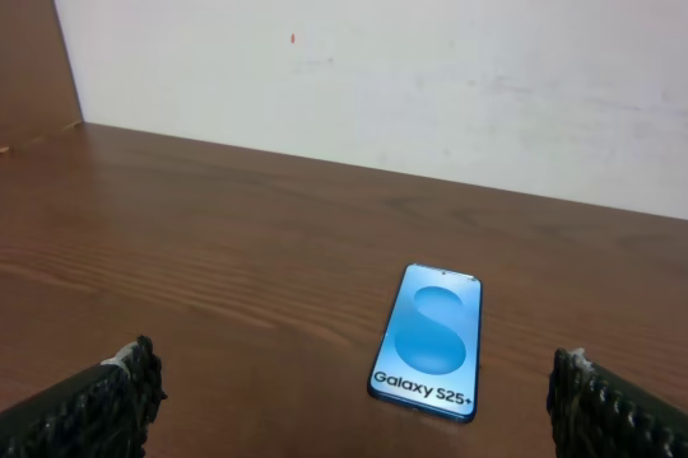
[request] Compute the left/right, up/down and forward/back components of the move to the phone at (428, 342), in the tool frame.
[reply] Right: 5.5 cm; down: 14.8 cm; forward: 17.9 cm
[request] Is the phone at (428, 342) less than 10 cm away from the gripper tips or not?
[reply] No
